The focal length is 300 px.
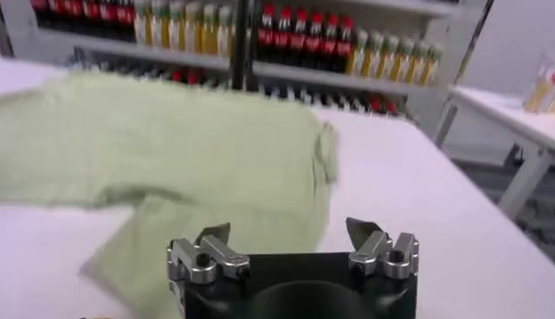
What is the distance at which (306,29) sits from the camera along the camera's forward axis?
1.275m

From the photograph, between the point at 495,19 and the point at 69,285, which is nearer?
the point at 69,285

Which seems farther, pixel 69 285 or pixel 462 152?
pixel 462 152

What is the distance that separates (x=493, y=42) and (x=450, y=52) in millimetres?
788

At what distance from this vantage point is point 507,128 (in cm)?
91.2

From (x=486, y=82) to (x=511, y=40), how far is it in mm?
271

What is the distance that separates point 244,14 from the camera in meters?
1.189

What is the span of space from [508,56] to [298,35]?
1.527 m

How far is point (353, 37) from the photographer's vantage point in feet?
4.230

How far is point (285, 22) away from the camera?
1255 millimetres

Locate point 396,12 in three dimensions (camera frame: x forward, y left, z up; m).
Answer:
(1.265, -0.515, 0.631)

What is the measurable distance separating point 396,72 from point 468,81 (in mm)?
947

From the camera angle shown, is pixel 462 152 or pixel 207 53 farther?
pixel 462 152

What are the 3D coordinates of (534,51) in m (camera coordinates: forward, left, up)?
(1.879, -1.670, 0.702)

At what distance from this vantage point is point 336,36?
50.37 inches

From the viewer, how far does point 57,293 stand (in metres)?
0.258

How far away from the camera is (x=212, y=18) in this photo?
126.7cm
